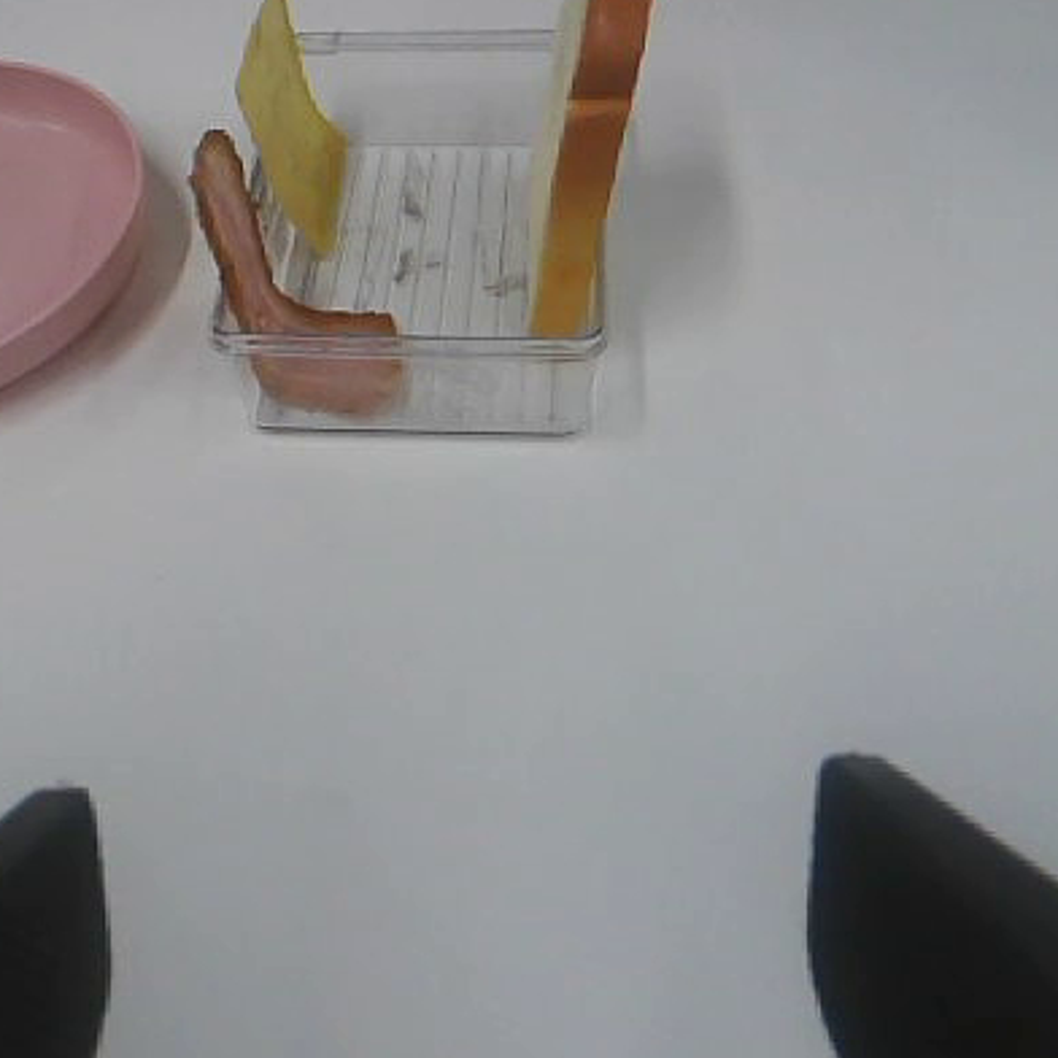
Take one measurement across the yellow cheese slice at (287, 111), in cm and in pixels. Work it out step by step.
True size ≈ 8.9 cm
Opposite edges: (253, 23), (337, 237)
Size in the image = √((337 − 253)² + (237 − 23)²) = 230 px
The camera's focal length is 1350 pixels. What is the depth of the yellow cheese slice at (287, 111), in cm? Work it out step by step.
Depth = focal length × true size ÷ size in the image = 1350 × 8.9 ÷ 230 = 52.2 cm
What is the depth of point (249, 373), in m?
0.465
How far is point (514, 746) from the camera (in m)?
0.394
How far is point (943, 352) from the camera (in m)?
0.489
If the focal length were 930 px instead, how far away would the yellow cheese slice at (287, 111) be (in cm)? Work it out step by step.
Depth = focal length × true size ÷ size in the image = 930 × 8.9 ÷ 230 = 36.0 cm
